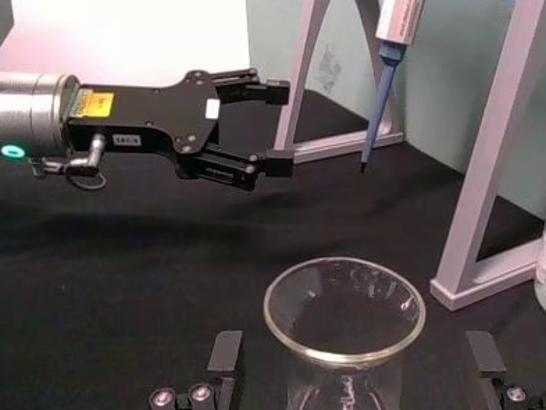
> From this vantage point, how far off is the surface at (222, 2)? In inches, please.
About 41.1 in from the camera.
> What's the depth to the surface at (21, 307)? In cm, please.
Close to 40.4 cm.
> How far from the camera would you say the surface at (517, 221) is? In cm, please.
Around 47.6 cm.
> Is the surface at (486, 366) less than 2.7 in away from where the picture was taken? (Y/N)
N
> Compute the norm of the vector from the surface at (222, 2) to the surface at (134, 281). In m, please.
It comes to 0.764 m.
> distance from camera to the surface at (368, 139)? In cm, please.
Roughly 43.5 cm from the viewpoint.
